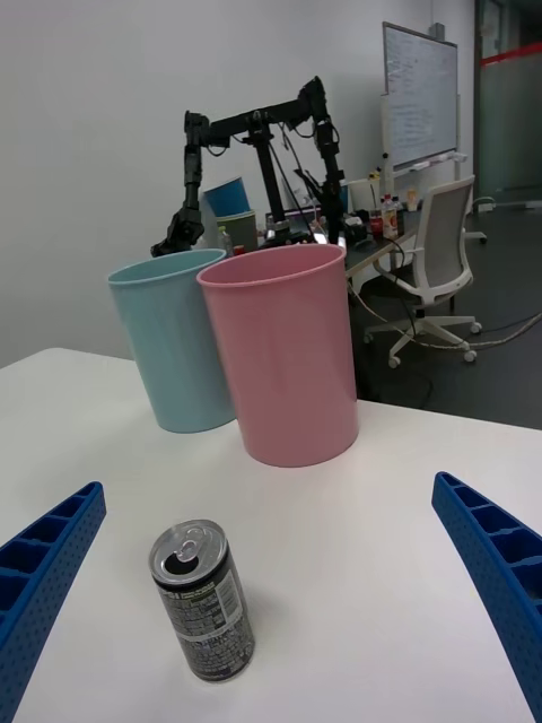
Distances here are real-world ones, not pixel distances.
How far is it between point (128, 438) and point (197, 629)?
38.9 cm

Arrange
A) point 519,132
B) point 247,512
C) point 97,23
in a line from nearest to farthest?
point 247,512 → point 97,23 → point 519,132

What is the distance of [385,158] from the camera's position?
3.156m

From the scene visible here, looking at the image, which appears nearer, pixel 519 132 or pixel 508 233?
pixel 508 233

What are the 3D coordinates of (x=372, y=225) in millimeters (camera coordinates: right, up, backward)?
(521, 690, -2186)

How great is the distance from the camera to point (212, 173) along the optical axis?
2169 millimetres

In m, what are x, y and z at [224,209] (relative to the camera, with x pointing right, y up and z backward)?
(-0.204, 0.747, -2.127)

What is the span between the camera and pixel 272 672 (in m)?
0.306

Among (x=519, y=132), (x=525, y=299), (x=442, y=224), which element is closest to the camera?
(x=442, y=224)

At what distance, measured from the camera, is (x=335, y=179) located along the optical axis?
107.6 centimetres

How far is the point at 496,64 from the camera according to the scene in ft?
18.879

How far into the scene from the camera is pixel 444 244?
2.337 metres

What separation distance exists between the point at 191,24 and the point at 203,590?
7.873 feet

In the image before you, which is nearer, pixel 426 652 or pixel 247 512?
pixel 426 652

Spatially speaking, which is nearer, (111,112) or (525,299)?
(111,112)

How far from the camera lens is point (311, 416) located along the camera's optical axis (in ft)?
1.575

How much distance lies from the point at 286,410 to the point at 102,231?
1.518 m

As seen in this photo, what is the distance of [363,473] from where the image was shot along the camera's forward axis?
47.9 centimetres

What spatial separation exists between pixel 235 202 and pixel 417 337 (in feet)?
4.695

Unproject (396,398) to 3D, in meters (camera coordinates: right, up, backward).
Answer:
(0.647, -0.165, -2.205)

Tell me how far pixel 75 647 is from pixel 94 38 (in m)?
1.969

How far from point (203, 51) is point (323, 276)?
7.034 ft

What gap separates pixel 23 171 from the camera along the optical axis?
4.794 feet
